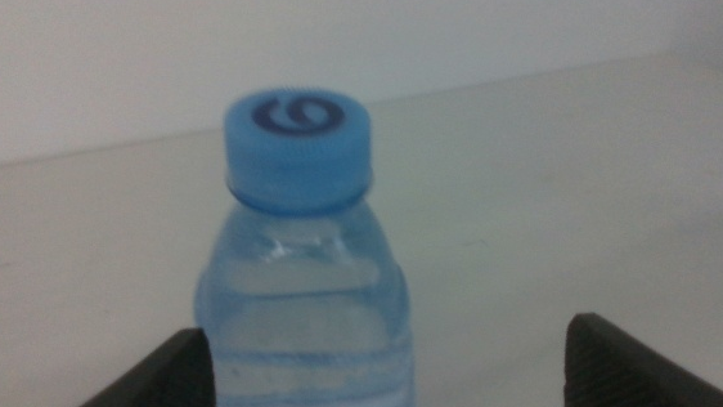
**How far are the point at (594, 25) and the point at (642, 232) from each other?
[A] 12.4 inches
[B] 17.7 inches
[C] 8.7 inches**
[A] 12.4 inches

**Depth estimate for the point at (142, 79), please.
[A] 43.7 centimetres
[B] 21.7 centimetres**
[A] 43.7 centimetres

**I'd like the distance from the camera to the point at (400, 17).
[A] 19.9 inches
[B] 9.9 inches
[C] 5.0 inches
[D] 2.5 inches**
[A] 19.9 inches

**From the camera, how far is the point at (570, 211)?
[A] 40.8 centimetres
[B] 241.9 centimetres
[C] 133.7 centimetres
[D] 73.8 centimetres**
[A] 40.8 centimetres

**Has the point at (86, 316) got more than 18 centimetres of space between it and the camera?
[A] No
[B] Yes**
[B] Yes

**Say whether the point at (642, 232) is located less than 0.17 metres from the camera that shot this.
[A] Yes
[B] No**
[B] No

